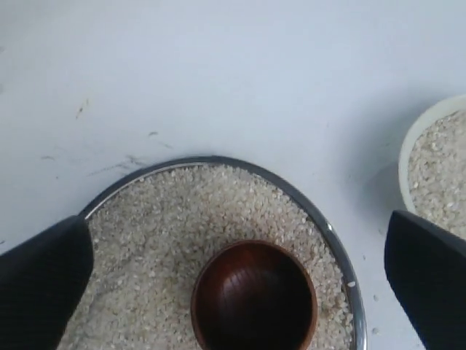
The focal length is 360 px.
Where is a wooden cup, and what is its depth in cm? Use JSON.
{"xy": [253, 295], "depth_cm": 23.6}
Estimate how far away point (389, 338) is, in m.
0.250
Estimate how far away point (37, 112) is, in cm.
37.9
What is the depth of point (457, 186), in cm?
23.2
